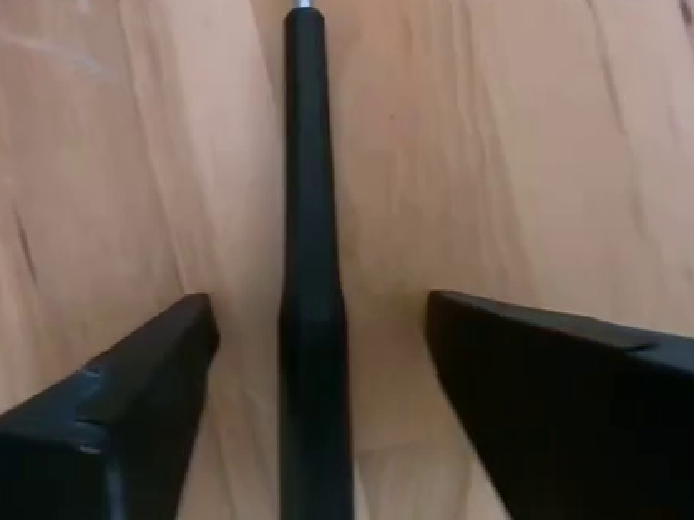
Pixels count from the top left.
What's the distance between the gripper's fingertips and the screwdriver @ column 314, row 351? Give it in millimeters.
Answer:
The straight-line distance between the gripper tips and the screwdriver @ column 314, row 351 is 16 millimeters.
